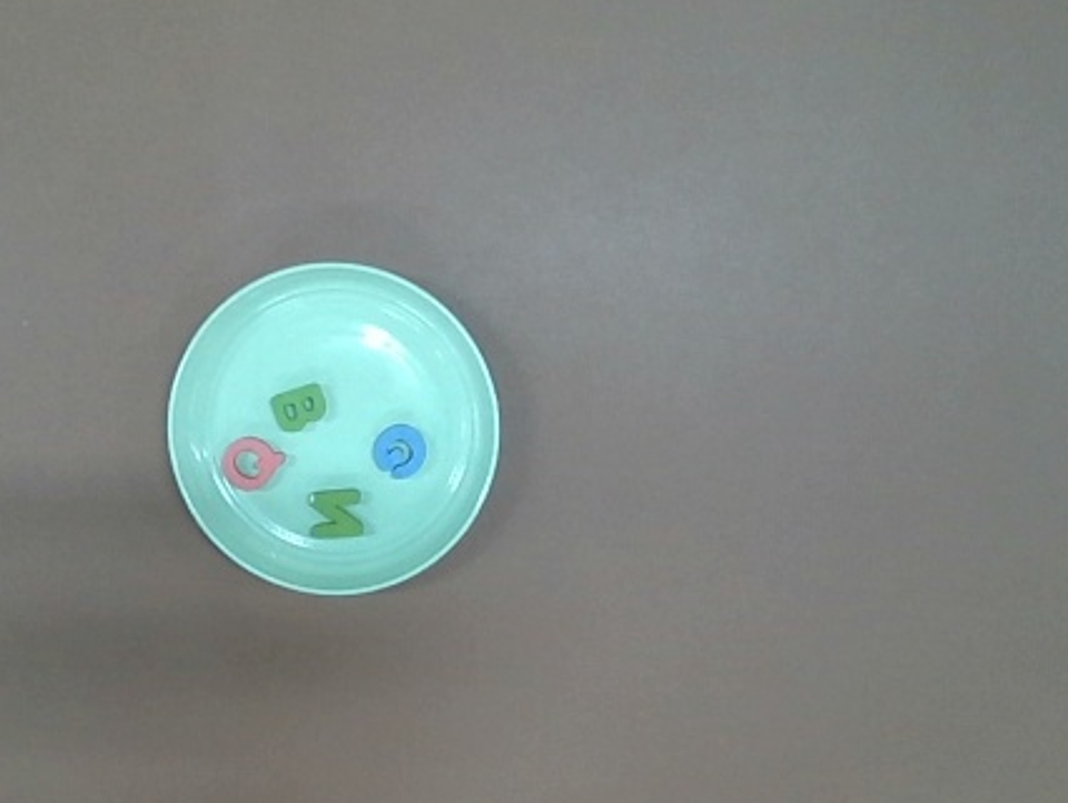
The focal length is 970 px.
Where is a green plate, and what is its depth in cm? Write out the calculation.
Location: (334, 407)
Edges: (333, 264), (333, 593)
Size in the image = 593 - 264 = 329 px
Actual size ≈ 19.7 cm
Distance from the camera = focal length * actual size / size in the image = 970 * 19.7 / 329 = 58.1 cm
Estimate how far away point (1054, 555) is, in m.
0.598
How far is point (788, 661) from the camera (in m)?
0.616
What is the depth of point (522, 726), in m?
0.630
